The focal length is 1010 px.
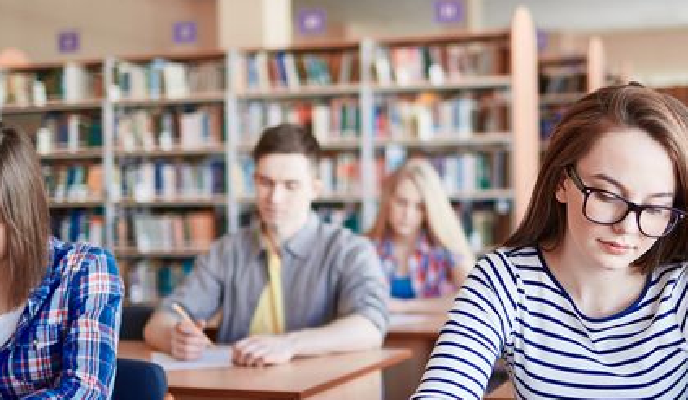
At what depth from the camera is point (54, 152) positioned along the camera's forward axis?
7748 millimetres

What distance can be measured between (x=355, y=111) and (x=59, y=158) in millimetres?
2411

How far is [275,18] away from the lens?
7315 millimetres

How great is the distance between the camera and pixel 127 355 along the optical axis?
3.08 m

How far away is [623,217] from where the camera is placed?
154 centimetres

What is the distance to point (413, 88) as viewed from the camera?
21.9ft

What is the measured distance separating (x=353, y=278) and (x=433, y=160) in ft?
11.8

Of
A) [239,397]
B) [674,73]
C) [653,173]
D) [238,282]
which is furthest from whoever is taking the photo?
[674,73]

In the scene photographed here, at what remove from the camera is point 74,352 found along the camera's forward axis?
2049mm

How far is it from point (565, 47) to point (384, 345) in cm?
1371

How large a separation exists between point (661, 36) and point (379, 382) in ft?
48.6

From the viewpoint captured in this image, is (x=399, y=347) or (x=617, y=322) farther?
(x=399, y=347)

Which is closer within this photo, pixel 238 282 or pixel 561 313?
pixel 561 313

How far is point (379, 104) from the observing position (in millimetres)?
6807

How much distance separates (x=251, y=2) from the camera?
7.21 m

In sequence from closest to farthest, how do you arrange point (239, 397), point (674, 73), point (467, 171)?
point (239, 397)
point (467, 171)
point (674, 73)

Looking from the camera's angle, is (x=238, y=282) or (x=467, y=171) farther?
(x=467, y=171)

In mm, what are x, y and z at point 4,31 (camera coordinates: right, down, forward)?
(-3259, -1622, 9878)

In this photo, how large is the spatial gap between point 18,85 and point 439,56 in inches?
133

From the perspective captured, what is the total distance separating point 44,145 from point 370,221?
2.68m

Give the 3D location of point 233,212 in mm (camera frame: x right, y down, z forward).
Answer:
(-760, 82, 7039)

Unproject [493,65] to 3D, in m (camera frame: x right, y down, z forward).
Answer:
(0.98, -0.88, 6.55)

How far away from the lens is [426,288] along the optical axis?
15.2 feet
